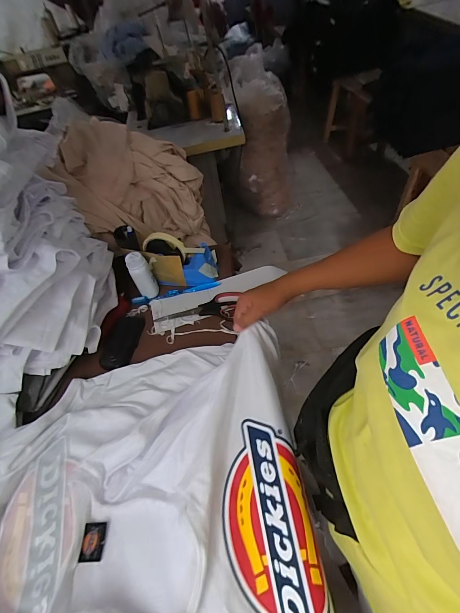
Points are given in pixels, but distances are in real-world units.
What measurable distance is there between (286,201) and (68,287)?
160.9cm

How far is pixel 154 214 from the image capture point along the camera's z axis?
742mm

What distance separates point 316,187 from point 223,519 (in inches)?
78.17

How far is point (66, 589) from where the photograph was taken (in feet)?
1.163

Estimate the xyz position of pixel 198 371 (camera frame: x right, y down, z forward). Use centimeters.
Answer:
(-5.1, 10.5, 50.0)

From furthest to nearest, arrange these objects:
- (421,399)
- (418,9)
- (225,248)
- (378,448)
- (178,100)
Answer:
(418,9)
(178,100)
(225,248)
(378,448)
(421,399)

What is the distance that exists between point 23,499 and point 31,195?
0.444 meters

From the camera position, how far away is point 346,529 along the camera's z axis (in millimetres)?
313

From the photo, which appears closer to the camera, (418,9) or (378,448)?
(378,448)

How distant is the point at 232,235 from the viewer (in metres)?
1.793

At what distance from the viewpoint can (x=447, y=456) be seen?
0.574ft

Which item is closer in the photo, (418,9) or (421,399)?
(421,399)

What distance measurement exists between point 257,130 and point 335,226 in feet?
2.370

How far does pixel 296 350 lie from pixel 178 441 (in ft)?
3.459

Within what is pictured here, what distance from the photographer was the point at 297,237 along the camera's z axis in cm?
181.3

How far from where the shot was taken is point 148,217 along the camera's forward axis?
2.415ft

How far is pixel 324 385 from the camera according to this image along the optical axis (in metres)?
0.417

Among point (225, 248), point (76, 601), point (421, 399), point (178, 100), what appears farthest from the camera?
point (178, 100)

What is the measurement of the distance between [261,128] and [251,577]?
157.4cm

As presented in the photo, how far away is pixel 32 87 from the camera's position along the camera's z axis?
1717 millimetres

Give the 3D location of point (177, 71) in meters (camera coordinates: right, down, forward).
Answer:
(-0.205, -0.911, 1.195)

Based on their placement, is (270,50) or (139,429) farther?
(270,50)

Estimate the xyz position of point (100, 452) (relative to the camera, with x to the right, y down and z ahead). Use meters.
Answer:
(-0.181, 0.204, 0.433)
